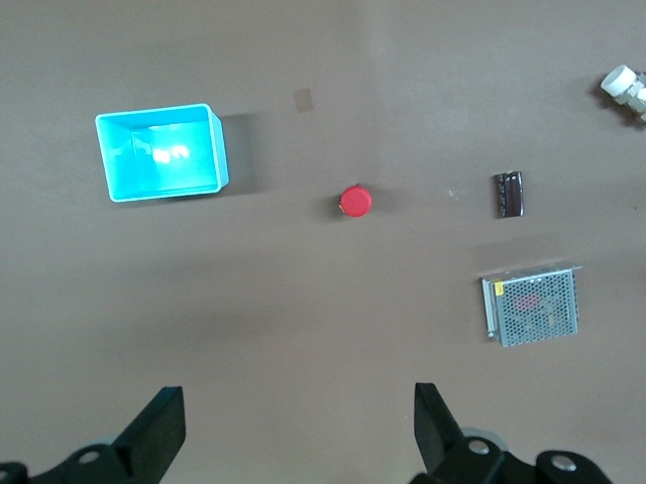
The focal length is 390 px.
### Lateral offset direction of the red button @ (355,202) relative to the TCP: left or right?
Right.

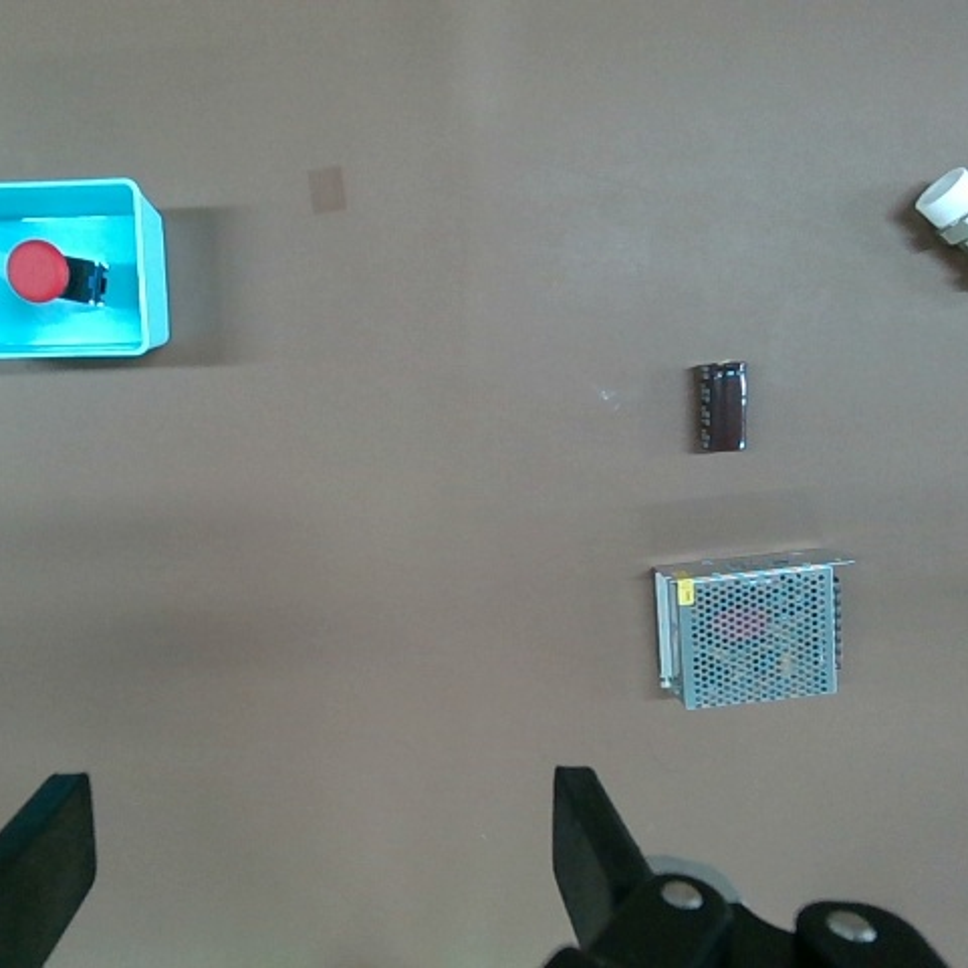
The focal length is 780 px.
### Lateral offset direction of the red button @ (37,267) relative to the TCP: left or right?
Left.

